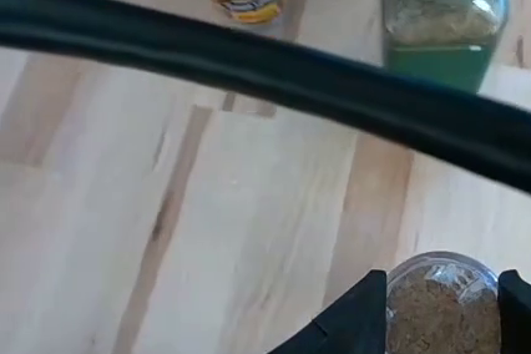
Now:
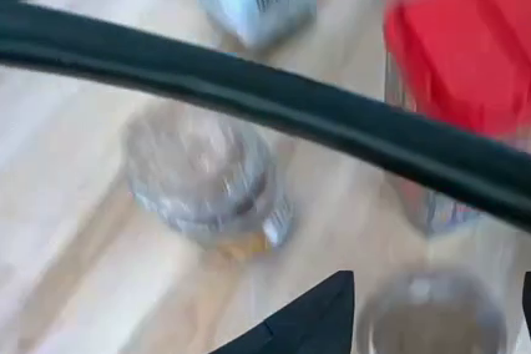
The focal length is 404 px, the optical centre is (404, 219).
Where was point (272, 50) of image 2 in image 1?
out of view
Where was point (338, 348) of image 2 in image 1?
on the gripper
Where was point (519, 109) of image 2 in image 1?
out of view
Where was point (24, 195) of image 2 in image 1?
out of view
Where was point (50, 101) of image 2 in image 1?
out of view
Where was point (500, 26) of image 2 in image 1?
out of view
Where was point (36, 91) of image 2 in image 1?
out of view
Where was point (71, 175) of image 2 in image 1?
out of view
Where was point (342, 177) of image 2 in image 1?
out of view
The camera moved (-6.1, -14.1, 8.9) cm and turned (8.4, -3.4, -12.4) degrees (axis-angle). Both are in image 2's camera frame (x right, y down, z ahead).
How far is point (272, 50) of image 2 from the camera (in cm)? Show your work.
In image 1: out of view, so can't triangulate
Estimated depth ≈ 19.6 cm
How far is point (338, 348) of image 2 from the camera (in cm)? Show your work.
In image 1: it moves with the camera, so can't triangulate
Estimated depth ≈ 8.7 cm
